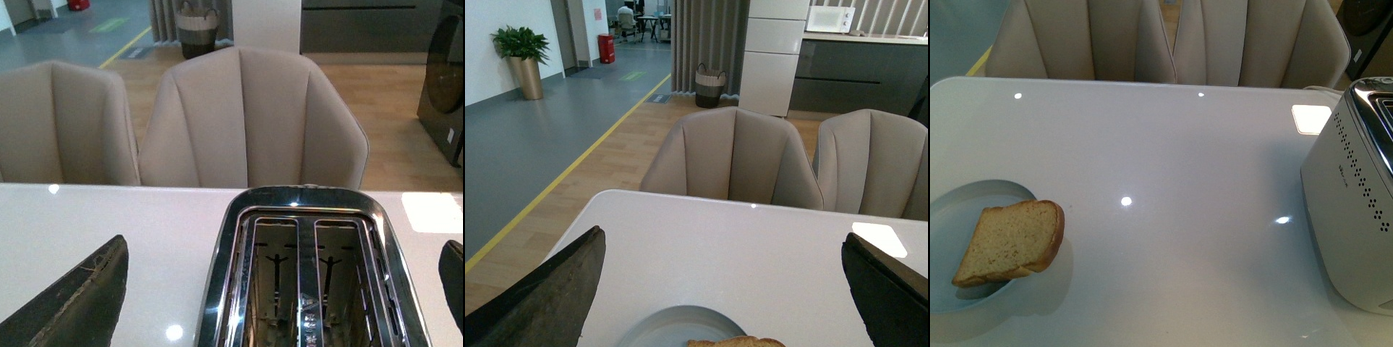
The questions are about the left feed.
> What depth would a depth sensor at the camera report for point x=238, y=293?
28.0cm
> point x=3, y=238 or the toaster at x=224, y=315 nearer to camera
the toaster at x=224, y=315
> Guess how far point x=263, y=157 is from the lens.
91.7cm
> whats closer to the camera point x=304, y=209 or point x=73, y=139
point x=304, y=209
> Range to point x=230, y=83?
85.7cm
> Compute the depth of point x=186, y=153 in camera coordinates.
85.6cm
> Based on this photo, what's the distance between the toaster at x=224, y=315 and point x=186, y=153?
61.8cm
